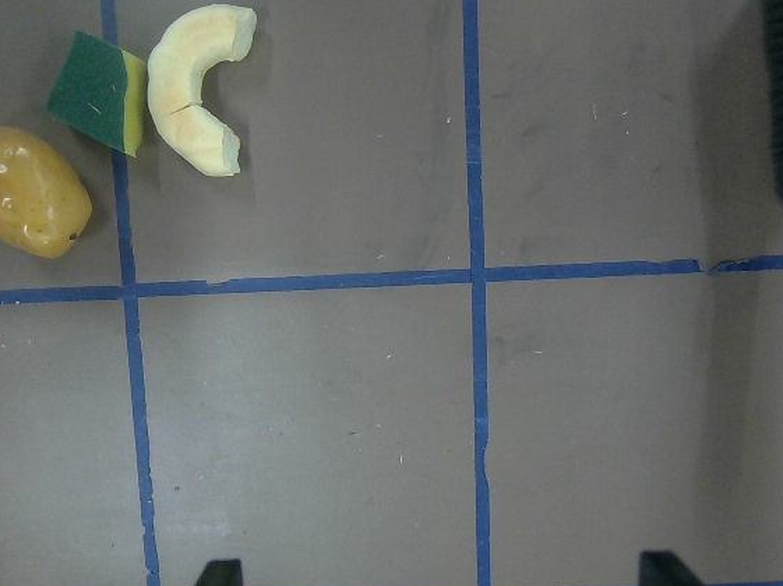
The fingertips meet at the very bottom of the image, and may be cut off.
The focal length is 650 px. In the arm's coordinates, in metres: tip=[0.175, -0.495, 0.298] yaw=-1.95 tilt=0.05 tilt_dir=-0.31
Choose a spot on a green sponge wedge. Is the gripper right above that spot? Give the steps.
Green sponge wedge: at (98, 94)
Going straight down, the gripper lands at: (410, 397)
Gap right in the picture ≈ -0.195 m
Gap up in the picture ≈ 0.206 m
Picture right, in the arm's axes = (cos(yaw), sin(yaw)) = (cos(-1.95), sin(-1.95)) = (-0.370, -0.929)
Picture up, in the arm's axes = (-sin(yaw), cos(yaw)) = (0.929, -0.370)
Move = gap right × picture right + gap up × picture up = -0.195 × (-0.370, -0.929) + 0.206 × (0.929, -0.370) = (0.264, 0.105) m
Goal = tip + move = (0.175, -0.495) + (0.264, 0.105) = (0.439, -0.390) m
Distance to move = √(0.264² + 0.105²) = 0.284 m
Lined up (within 0.02 m)? 0.284 ≥ 0.02, so no
